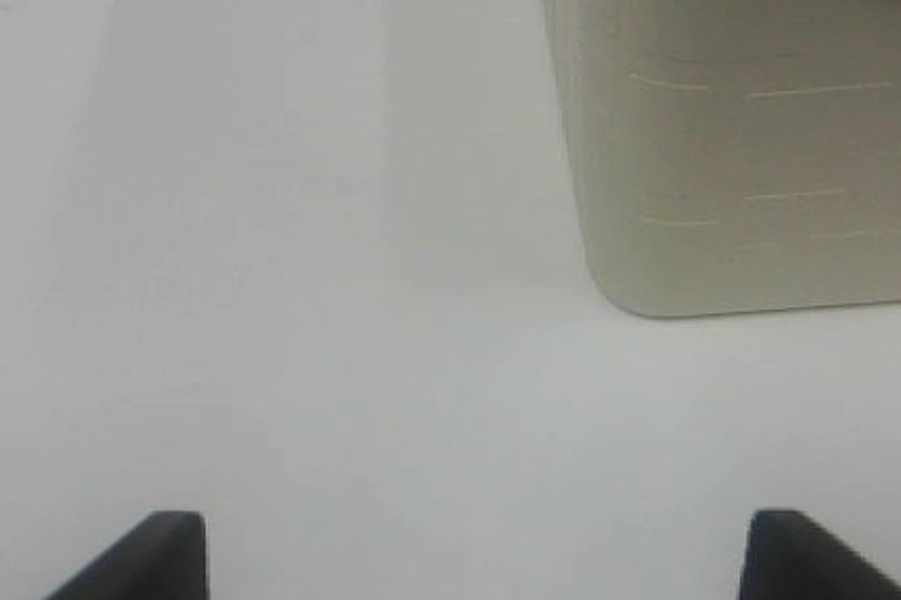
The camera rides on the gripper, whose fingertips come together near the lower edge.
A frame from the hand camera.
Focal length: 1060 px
Relative to where the jaws point in the wrist view, the beige bin at x=853, y=96 is 13 millimeters up.
The along-axis distance from the fingertips to the beige bin at x=853, y=96 works out to 248 millimeters.
Centering the tool tip on the beige bin at x=853, y=96 calls for a sideways translation of 130 millimeters to the right.
